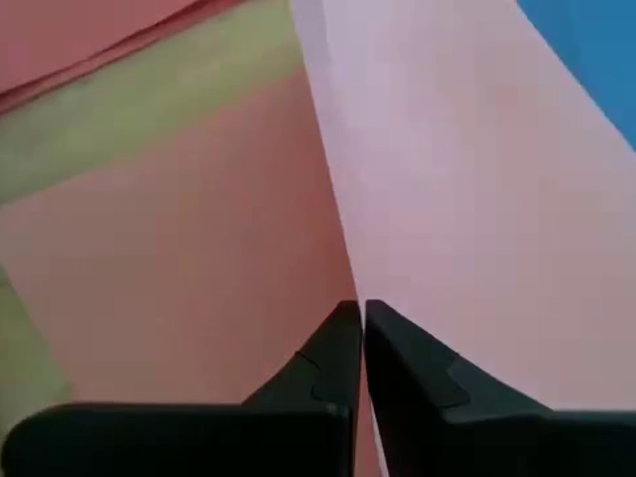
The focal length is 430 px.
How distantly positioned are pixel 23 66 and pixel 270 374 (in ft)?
0.578

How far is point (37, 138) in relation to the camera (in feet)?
0.605

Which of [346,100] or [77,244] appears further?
[346,100]

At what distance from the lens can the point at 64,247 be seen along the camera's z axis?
0.575ft

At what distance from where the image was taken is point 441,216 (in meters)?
0.201

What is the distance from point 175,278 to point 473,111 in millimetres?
165

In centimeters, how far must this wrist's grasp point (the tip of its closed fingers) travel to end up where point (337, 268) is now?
8.0

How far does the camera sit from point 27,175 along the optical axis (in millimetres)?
180

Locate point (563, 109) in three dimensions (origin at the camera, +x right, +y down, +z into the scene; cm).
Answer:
(12.8, -6.8, 22.6)

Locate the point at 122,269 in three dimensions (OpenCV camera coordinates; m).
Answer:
(-0.082, 0.013, 0.177)

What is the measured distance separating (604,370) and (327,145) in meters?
0.162

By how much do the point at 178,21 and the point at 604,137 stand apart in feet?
0.738

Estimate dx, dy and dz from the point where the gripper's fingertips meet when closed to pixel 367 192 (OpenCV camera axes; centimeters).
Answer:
(1.5, -4.1, 9.0)

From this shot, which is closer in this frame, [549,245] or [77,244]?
[77,244]

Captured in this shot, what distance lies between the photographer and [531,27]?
236 millimetres

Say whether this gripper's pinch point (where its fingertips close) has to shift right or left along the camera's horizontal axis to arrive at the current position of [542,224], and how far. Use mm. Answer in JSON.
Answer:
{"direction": "right", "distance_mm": 100}

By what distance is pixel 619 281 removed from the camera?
20.6 centimetres

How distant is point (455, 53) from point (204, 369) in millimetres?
197

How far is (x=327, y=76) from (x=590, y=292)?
6.39 inches

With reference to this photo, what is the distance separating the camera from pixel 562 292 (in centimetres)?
20.1

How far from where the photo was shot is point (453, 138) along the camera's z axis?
21.3cm

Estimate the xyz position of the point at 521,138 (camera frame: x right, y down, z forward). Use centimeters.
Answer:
(10.2, -5.0, 21.8)

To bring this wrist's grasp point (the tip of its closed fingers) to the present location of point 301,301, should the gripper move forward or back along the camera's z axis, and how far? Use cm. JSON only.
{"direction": "forward", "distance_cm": 7.4}

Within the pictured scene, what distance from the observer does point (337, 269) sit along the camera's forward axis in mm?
189
